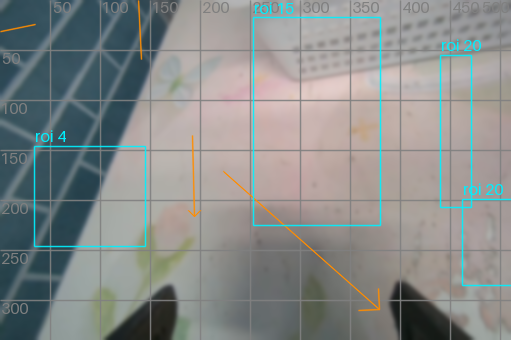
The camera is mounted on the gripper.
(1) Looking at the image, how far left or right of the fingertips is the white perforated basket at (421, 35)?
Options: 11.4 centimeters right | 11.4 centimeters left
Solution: 11.4 centimeters right
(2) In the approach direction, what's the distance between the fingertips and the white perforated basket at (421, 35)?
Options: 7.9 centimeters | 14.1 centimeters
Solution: 14.1 centimeters
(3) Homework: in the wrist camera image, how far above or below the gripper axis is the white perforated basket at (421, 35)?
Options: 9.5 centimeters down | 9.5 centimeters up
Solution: 9.5 centimeters up
